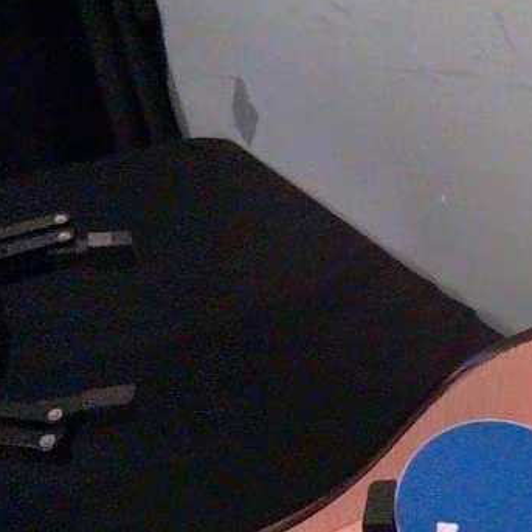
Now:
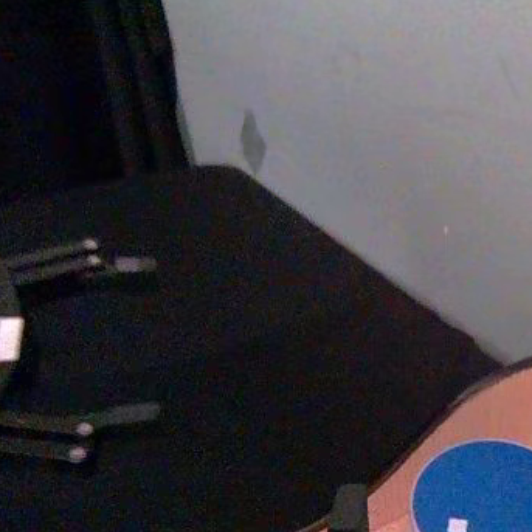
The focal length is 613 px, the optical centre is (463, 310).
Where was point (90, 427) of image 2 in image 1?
[61, 412]
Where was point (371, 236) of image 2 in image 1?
[368, 207]
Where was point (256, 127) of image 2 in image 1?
[248, 96]
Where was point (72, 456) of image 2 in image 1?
[41, 444]
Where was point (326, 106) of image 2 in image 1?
[317, 71]
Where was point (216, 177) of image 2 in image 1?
[209, 150]
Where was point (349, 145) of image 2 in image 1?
[342, 111]
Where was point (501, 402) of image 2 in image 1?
[499, 378]
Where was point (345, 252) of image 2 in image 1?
[341, 224]
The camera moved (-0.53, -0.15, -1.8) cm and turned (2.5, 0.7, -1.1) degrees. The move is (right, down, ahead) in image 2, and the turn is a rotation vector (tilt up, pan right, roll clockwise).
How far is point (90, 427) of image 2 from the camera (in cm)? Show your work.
Match in image 1: (61, 412)
Lens distortion: small
Without the rotation = (61, 412) rotated by (-2.5, -0.7, 1.1) degrees = (45, 433)
Shift in x = 45 − 90 = -45 px
Pixels from centre = 45 − 463 = -418 px
Depth = (focal length × move right − pixels from centre × move ahead) / shift = (613 × (-0.53) − (-418) × (-1.8)) / (-45) = (-324.89 − 752.4) / (-45) = -1077.29 / (-45) = 23.9 cm
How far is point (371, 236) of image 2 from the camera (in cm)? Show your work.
Match in image 1: (368, 207)
Lens distortion: small
Without the rotation = (368, 207) rotated by (-2.5, -0.7, 1.1) degrees = (363, 232)
Shift in x = 363 − 371 = -8 px, too small to triangulate
Depth by eye ≈ 55.9 cm
